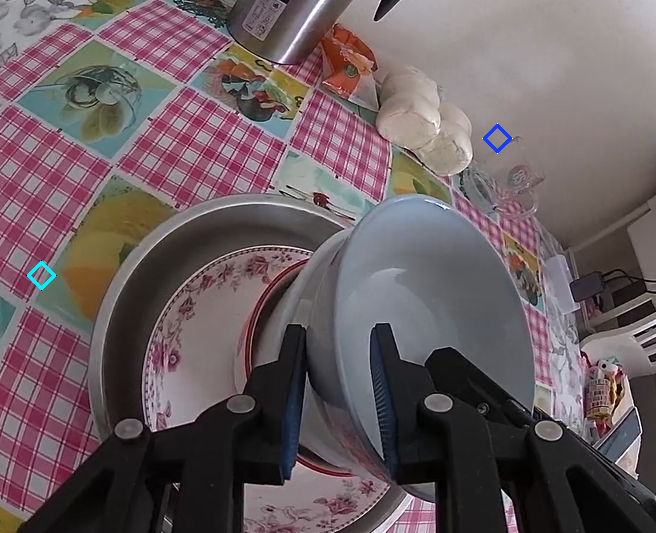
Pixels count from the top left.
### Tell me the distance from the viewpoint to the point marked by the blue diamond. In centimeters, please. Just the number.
60.0

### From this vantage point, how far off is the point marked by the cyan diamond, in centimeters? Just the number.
18.3

